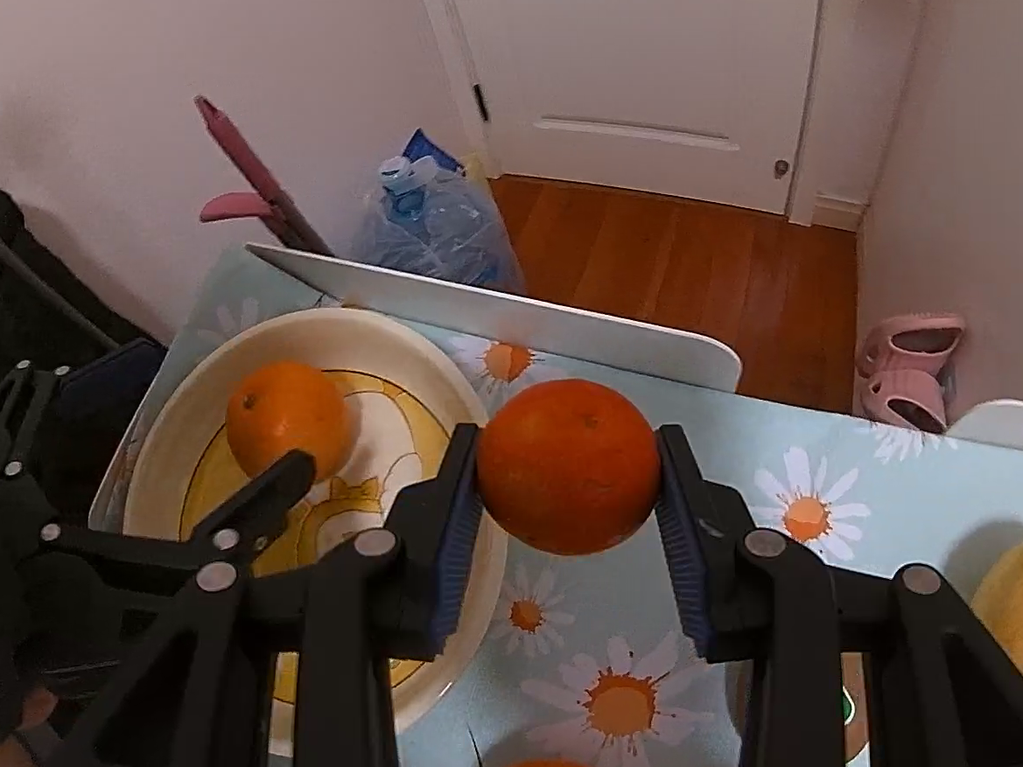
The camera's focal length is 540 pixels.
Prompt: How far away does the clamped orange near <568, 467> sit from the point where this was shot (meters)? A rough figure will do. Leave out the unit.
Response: 0.10

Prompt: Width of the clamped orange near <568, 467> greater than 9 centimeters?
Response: no

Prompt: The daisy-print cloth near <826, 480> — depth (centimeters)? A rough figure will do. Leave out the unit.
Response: 19

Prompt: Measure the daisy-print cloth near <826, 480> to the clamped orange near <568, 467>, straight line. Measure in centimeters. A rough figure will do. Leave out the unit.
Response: 15

